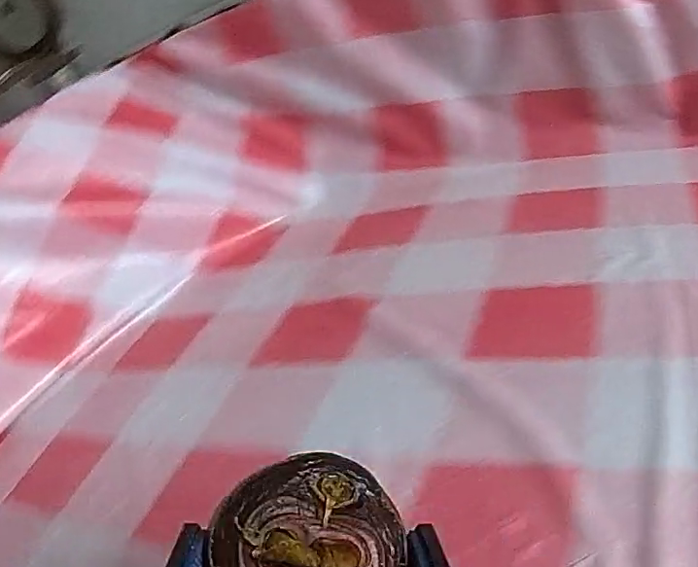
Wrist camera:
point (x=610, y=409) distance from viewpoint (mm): 197
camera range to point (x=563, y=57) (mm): 381
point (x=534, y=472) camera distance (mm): 186
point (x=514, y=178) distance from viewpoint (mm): 398
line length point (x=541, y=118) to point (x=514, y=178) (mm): 59
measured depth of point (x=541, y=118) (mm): 413
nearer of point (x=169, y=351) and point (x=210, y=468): point (x=210, y=468)
